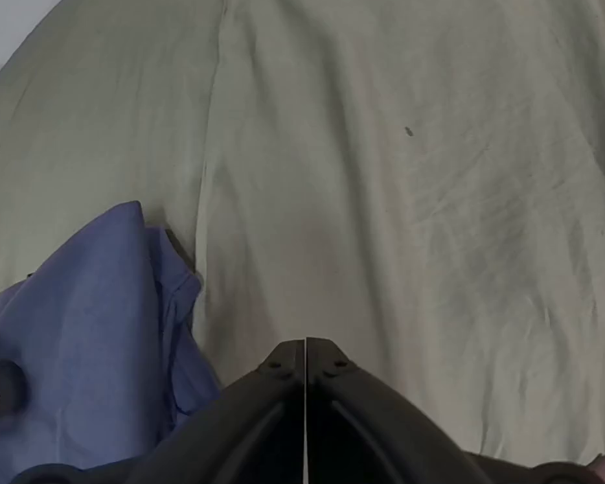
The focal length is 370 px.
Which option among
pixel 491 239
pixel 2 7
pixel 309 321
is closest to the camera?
pixel 491 239

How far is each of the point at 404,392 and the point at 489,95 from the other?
15.0cm

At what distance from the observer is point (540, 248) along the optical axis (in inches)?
5.38

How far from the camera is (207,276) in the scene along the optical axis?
20.3cm

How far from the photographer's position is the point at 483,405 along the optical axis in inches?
5.10

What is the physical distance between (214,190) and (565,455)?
0.230 metres

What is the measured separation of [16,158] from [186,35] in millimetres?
331

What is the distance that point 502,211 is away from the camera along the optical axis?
0.487 ft

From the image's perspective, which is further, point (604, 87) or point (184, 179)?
point (184, 179)

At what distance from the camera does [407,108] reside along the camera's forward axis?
7.23 inches

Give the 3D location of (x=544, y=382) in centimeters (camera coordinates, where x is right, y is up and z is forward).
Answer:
(9.6, -5.9, 12.1)

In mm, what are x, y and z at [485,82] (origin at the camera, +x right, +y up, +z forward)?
(99, 83, 169)

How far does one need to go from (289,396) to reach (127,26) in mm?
492

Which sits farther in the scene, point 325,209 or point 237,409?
point 325,209

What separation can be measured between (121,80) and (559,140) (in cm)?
39.0

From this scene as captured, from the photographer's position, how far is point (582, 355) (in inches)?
4.61

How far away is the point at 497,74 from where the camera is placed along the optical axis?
167 mm

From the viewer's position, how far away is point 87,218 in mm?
277

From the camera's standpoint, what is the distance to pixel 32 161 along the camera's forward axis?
0.379 metres

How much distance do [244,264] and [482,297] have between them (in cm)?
12.0

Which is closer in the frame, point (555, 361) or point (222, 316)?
point (555, 361)

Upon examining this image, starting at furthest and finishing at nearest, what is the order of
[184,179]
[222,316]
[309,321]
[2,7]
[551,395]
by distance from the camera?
[2,7], [184,179], [222,316], [309,321], [551,395]

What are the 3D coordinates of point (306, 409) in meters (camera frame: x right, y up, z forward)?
(0.001, -0.045, 0.093)
